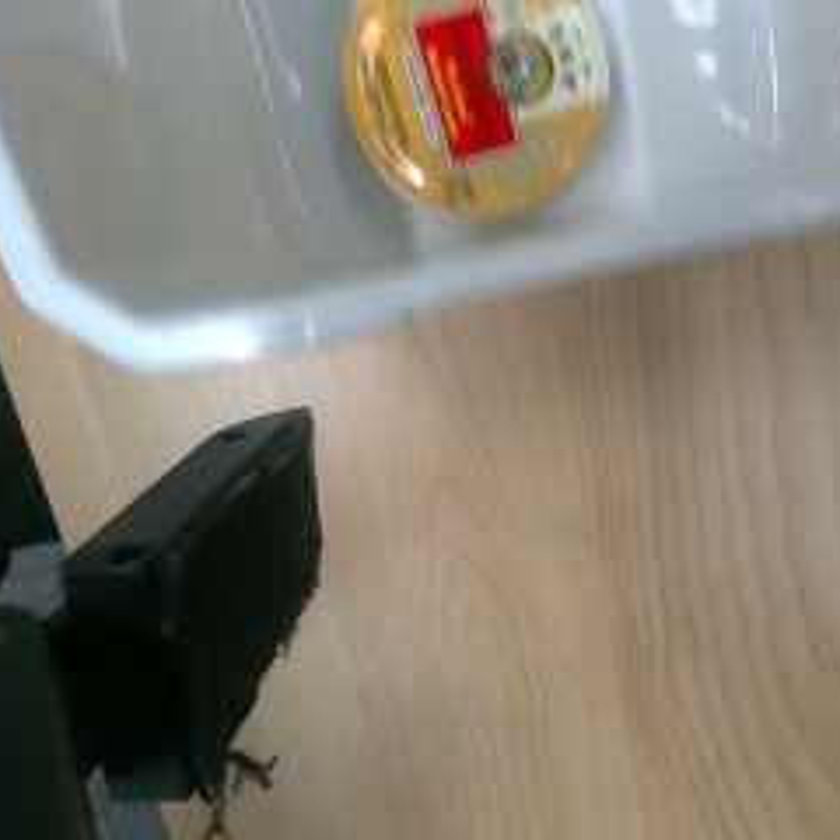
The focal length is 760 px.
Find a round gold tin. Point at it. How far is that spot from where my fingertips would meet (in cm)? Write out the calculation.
Where the fingertips would meet: at (598, 463), depth: about 11.2 cm
Round gold tin: at (477, 96), depth: about 19.7 cm
Forward = object depth - fingertip depth = 19.7 - 11.2 = 8.5 cm
Right of the fingertips: about -2.4 cm
Down from the fingertips: about -9.0 cm
Total distance = sqrt(forward^2 + right^2 + down^2) = sqrt(8.5^2 + (-2.4)^2 + (-9.0)^2) = 12.6 cm
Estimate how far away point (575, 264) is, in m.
0.234
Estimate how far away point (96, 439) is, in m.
0.241
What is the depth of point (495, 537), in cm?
25.9
